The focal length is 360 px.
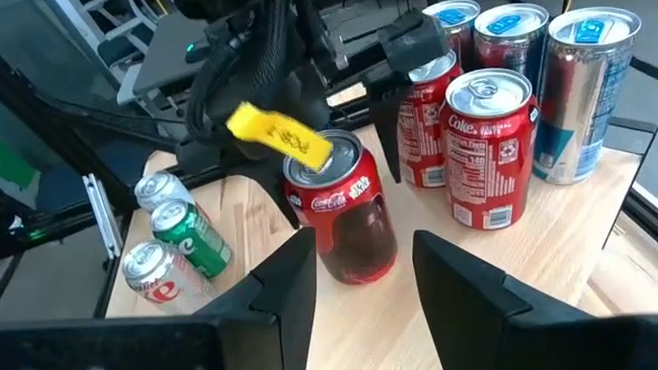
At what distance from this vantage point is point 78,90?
4.896 feet

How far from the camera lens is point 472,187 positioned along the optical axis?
0.266 meters

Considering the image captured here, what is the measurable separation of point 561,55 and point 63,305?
2.266m

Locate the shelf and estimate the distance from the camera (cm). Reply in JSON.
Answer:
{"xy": [555, 236], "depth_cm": 28.3}

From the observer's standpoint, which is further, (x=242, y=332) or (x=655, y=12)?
(x=655, y=12)

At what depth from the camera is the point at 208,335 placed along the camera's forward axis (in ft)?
0.114

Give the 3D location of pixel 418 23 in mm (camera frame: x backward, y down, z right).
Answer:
(-212, -97, 54)

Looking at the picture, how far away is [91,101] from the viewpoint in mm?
1530

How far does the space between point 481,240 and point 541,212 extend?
5.8cm

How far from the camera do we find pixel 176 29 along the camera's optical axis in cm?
124.5

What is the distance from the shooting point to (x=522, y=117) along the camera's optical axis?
0.225 metres

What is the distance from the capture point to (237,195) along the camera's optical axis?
661mm

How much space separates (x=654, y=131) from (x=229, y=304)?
371mm

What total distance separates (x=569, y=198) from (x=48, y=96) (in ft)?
2.326

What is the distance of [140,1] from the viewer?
255.5cm

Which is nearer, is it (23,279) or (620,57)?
(620,57)

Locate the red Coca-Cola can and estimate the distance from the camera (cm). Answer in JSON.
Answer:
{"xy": [350, 213], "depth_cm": 23.5}

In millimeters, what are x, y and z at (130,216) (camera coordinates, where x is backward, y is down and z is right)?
(-708, 61, -388)

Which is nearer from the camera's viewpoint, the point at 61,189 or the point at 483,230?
the point at 483,230
